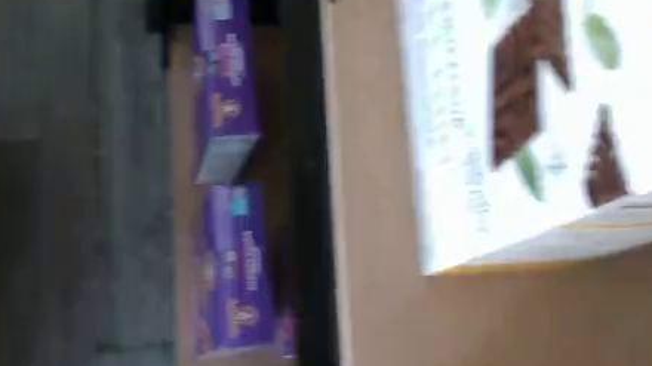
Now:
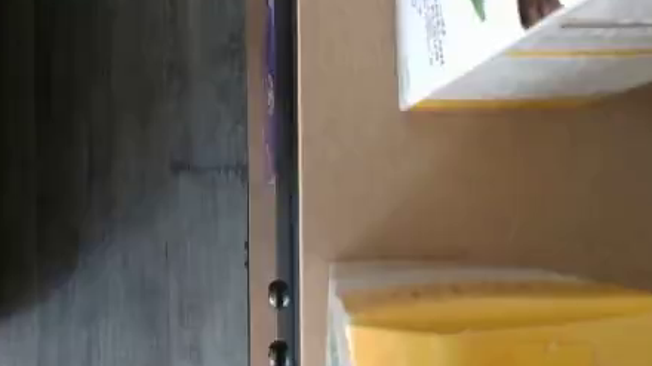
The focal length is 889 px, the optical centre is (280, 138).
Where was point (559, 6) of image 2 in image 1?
[627, 194]
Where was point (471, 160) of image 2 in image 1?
[487, 317]
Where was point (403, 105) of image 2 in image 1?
[428, 271]
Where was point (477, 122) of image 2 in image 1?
[488, 285]
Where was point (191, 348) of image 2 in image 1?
out of view
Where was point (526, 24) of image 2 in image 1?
[595, 205]
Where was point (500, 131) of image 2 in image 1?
[507, 292]
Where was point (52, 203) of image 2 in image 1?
out of view
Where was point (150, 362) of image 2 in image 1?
out of view
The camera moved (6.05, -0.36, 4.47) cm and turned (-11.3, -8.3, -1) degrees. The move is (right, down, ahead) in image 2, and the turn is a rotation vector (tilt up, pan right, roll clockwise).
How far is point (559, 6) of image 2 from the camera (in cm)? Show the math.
Same point in image 1: (627, 194)
Lens distortion: small
Without the rotation = (627, 194) rotated by (11.3, 8.3, 1) degrees = (789, 23)
Shift in x = 789 − 559 = 230 px
Pixels from centre = 789 − 280 = 509 px
Depth = (focal length × move right − pixels from centre × move ahead) / shift = (889 × 6.05 − 509 × 4.47) / 230 = (5378.45 − 2275.23) / 230 = 3103.22 / 230 = 13.5 cm
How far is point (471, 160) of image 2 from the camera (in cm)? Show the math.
Same point in image 1: (487, 317)
Lens distortion: small
Without the rotation = (487, 317) rotated by (11.3, 8.3, 1) degrees = (621, 148)
Shift in x = 621 − 471 = 150 px
Pixels from centre = 621 − 280 = 341 px
Depth = (focal length × move right − pixels from centre × move ahead) / shift = (889 × 6.05 − 341 × 4.47) / 150 = (5378.45 − 1524.27) / 150 = 3854.18 / 150 = 25.7 cm
